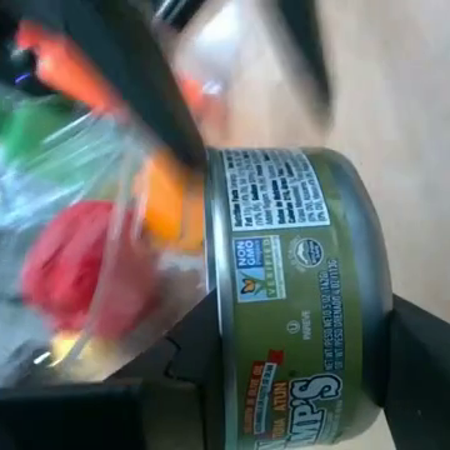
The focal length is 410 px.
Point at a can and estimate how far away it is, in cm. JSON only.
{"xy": [288, 286], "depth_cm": 8.3}
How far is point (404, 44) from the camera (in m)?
0.239
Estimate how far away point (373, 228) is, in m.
0.093
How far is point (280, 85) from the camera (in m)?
0.330
